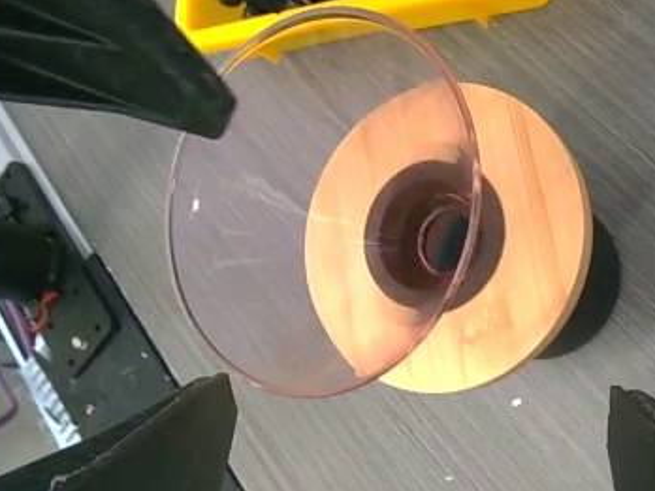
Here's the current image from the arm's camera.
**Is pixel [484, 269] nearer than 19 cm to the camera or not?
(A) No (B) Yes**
A

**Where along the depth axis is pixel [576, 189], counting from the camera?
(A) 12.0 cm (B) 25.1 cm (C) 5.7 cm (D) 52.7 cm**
B

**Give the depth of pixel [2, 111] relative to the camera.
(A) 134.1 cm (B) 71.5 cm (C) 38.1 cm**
B

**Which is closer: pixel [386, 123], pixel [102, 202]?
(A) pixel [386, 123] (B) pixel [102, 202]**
A

